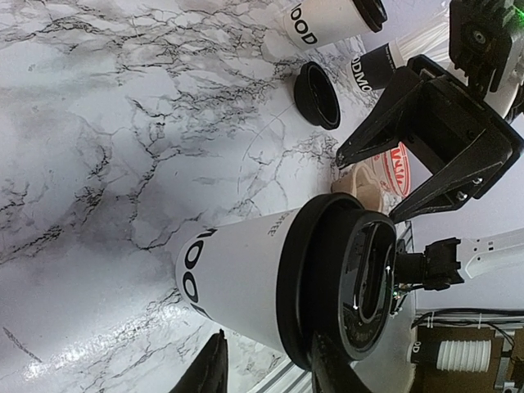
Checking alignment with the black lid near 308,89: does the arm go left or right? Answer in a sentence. To center on the black lid near 308,89, the arm must translate right.
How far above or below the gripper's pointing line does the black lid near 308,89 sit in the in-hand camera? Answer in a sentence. From the hand camera's perspective, the black lid near 308,89 is offset from the gripper centerline by 8.1 cm up.
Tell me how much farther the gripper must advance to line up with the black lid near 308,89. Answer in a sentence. Along the gripper's pointing direction, the black lid near 308,89 lies ahead of the fingertips by 25.0 cm.
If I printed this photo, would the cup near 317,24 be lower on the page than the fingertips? No.
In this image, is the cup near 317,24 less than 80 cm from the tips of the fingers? yes
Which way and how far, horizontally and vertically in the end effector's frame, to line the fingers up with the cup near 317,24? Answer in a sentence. It's 6.0 cm right and 16.6 cm up in the gripper's frame.
